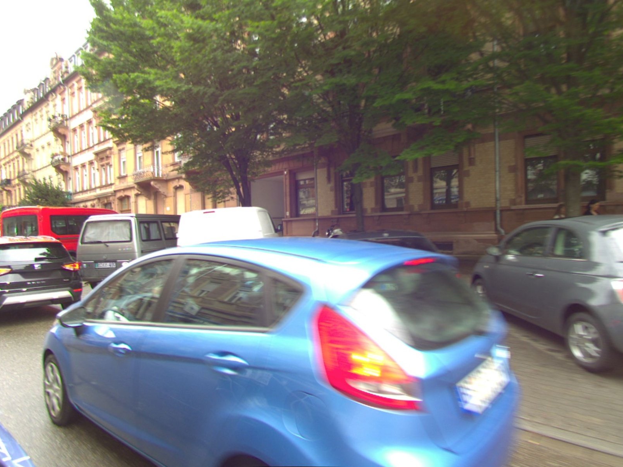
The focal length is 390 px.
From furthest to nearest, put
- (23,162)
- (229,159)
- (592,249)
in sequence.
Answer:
1. (23,162)
2. (229,159)
3. (592,249)

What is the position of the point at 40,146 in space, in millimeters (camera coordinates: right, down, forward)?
(-31419, -9804, 43863)

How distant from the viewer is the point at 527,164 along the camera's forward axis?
12266mm

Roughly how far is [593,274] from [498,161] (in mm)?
9430

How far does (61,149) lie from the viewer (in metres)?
38.8

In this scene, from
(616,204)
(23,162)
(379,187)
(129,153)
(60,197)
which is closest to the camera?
(616,204)

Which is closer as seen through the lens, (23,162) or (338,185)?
(338,185)

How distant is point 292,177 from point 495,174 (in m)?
9.04

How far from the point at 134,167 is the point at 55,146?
60.8ft

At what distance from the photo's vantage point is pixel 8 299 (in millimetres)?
6306

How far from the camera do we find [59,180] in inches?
1553

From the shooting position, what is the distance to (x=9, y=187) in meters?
52.4

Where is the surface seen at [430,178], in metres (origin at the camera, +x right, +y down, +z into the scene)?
(4.26, -1.90, 14.04)

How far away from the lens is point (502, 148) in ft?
40.8

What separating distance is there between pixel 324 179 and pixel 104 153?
23.7 metres

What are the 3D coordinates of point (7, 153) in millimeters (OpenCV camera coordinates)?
(-43311, -11032, 53744)

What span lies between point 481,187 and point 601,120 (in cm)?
599

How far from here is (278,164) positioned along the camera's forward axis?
61.5 ft

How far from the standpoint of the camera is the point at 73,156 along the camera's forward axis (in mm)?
36683

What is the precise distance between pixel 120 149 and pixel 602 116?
102 feet

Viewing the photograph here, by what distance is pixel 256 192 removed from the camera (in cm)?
2113

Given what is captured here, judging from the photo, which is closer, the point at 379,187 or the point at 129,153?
the point at 379,187
